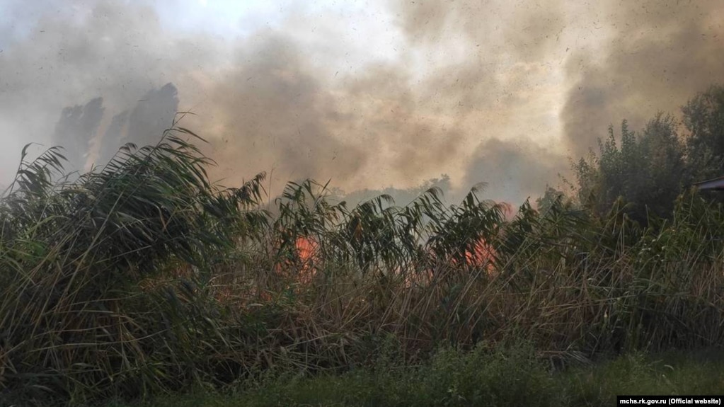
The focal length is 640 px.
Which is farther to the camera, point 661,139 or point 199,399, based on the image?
point 661,139

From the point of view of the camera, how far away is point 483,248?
8.69 metres

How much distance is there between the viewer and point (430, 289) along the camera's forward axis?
7.96 meters

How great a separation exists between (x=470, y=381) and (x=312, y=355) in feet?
7.82

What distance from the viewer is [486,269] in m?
8.35

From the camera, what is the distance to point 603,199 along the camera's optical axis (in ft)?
84.6

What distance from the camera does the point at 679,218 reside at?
963 cm

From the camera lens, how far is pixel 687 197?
1011 cm

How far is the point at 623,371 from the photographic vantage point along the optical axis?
6.21 metres

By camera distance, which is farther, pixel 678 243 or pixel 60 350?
pixel 678 243

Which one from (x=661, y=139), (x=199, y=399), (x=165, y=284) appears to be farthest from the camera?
(x=661, y=139)

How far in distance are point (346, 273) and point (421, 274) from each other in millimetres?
964

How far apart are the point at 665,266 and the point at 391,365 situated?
478cm

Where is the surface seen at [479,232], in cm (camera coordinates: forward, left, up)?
(873, -160, -40)

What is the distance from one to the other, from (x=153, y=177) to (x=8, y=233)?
68.0 inches

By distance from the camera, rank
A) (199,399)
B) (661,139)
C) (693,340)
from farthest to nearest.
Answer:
(661,139) → (693,340) → (199,399)

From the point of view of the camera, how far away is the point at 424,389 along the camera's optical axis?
5.11 m

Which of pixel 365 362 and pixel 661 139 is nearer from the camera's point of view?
pixel 365 362

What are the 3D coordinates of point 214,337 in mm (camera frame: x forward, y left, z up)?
(6789, 1560, -1425)

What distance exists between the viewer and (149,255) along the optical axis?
661cm

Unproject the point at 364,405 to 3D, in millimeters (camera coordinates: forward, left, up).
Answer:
(5121, -23, -1612)

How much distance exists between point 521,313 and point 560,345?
2.15ft

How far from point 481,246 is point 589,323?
1671 mm
